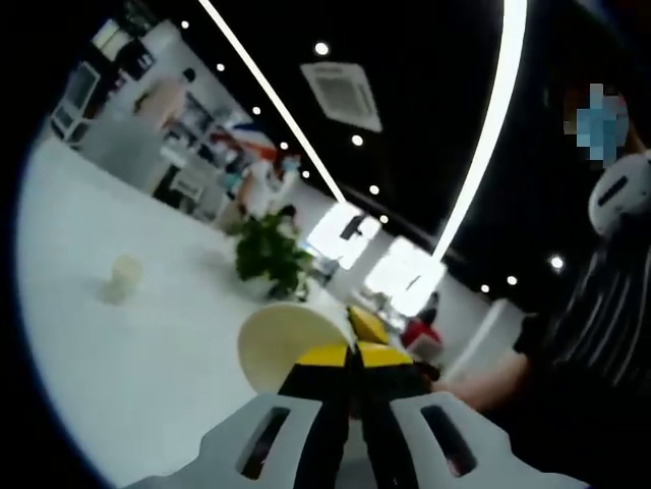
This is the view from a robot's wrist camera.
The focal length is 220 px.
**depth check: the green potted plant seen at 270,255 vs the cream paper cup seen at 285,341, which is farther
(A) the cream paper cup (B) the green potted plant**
B

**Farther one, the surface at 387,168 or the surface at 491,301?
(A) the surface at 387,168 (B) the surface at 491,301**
B

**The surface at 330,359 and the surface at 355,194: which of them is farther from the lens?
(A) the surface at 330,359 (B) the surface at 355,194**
B

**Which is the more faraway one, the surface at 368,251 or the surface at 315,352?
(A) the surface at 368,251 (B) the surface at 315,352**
A

